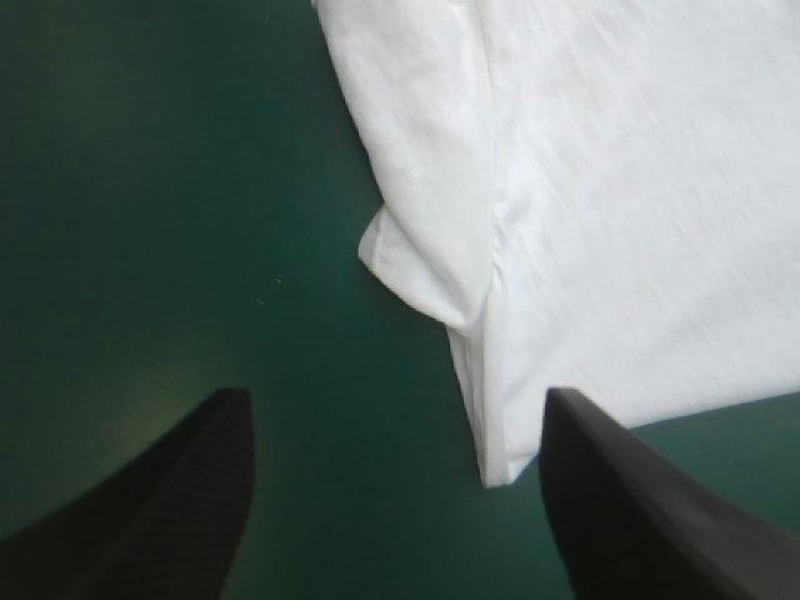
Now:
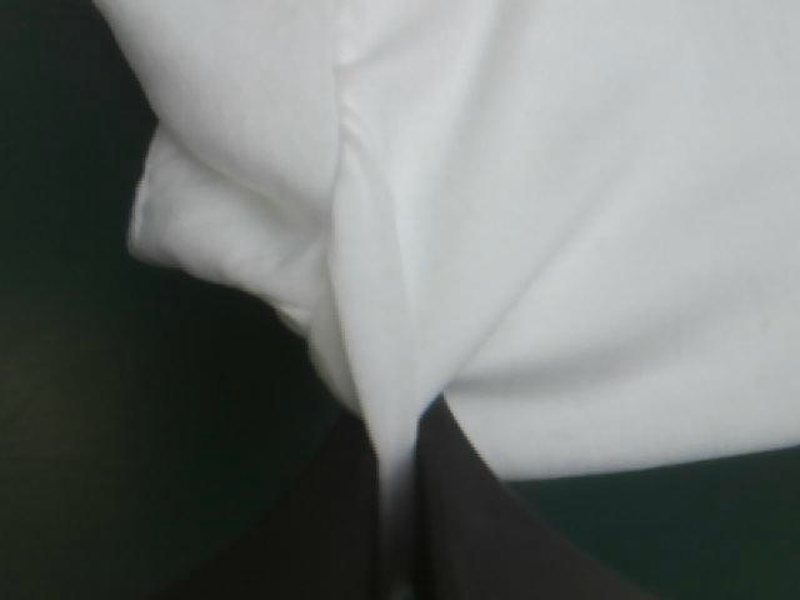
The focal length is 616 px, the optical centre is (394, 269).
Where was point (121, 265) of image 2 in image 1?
[364, 293]
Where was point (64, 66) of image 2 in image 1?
[331, 167]
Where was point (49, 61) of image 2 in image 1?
[322, 164]
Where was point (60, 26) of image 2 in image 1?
[329, 142]
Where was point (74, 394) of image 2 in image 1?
[334, 380]
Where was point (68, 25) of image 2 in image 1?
[333, 141]
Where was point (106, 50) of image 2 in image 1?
[356, 155]
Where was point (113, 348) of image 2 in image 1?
[359, 349]
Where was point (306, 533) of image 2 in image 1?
on the gripper
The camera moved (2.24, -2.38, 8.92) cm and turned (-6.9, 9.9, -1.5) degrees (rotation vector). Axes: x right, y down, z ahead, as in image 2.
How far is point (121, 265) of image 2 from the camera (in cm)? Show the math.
Same point in image 1: (364, 293)
Lens distortion: small
With the camera's turn undone = (364, 293) rotated by (6.9, -9.9, 1.5) degrees = (255, 216)
Parallax in x = 255 - 121 = 134 px
Pixels from centre = 255 - 394 = -139 px
Depth = (focal length * move right - pixels from centre * move ahead) / parallax = (616 * 2.24 - (-139) * 8.92) / 134 = (1379.84 - (-1239.88)) / 134 = 2619.72 / 134 = 19.6 cm
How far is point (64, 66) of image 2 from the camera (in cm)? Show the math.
Same point in image 1: (331, 167)
Lens distortion: small
With the camera's turn undone = (331, 167) rotated by (6.9, -9.9, 1.5) degrees = (221, 81)
Parallax in x = 221 - 64 = 157 px
Pixels from centre = 221 - 394 = -173 px
Depth = (focal length * move right - pixels from centre * move ahead) / parallax = (616 * 2.24 - (-173) * 8.92) / 157 = (1379.84 - (-1543.16)) / 157 = 2923 / 157 = 18.6 cm
